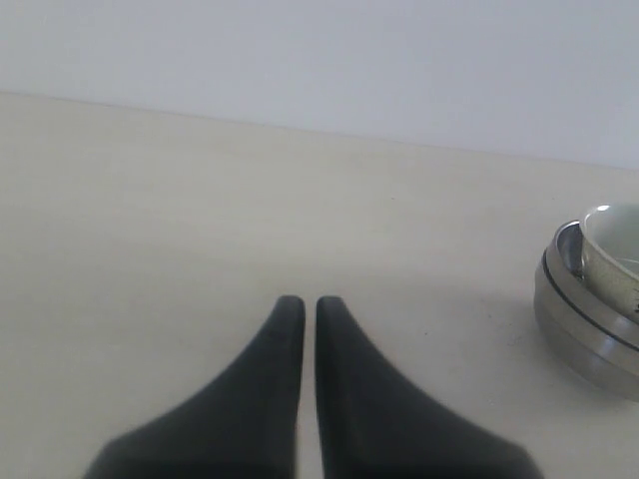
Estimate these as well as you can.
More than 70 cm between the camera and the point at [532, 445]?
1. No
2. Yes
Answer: 1.
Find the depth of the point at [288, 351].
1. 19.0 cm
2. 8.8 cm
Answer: 2.
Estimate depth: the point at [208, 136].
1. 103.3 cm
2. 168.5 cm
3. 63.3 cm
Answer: 3.
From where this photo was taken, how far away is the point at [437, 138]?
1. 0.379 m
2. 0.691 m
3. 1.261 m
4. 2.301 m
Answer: 2.
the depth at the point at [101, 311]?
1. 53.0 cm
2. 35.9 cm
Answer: 2.
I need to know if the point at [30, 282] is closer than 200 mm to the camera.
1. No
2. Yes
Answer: 1.
